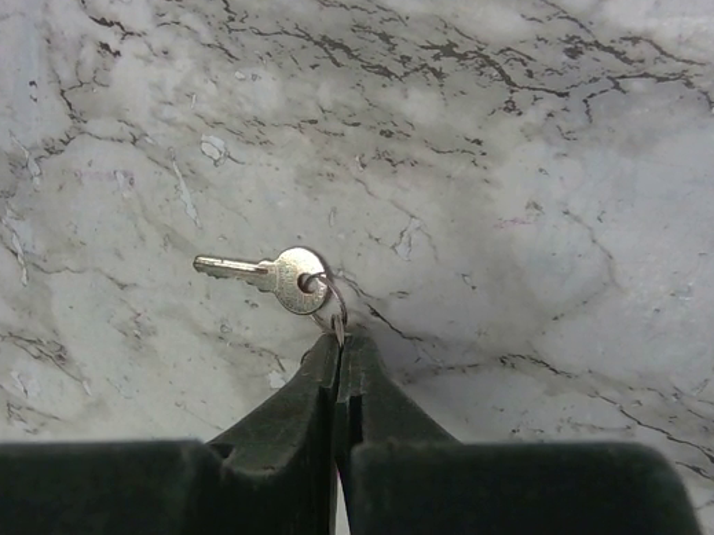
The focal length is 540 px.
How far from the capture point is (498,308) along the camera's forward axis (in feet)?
0.459

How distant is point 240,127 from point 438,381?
0.089 meters

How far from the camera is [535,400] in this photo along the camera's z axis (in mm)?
146

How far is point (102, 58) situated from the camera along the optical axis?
0.494 feet

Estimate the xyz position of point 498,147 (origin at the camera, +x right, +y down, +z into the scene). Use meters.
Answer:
(0.033, -0.028, 0.126)

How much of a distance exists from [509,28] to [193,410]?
155 mm

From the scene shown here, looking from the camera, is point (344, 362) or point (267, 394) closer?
point (344, 362)

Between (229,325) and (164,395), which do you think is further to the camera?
(164,395)

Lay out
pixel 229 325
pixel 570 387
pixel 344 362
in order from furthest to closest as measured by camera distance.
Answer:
pixel 229 325 > pixel 570 387 > pixel 344 362

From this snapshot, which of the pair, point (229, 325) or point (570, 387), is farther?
point (229, 325)

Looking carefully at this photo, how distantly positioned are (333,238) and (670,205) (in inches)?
3.22

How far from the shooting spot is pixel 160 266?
171mm

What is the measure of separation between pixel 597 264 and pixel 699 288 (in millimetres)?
23

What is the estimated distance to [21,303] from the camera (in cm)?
19.9

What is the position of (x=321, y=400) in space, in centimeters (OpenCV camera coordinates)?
(-0.6, 2.4, 9.6)

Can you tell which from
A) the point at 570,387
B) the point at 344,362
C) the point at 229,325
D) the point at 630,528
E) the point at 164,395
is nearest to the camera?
the point at 630,528

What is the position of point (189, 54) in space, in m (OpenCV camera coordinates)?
(-0.044, -0.055, 0.142)

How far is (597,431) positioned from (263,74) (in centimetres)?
12.8

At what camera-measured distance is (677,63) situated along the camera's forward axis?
0.108 m

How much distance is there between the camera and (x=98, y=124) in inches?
6.27

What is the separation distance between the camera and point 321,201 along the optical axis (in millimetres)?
145

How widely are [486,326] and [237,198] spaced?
0.077 meters

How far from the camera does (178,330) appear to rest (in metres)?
0.179
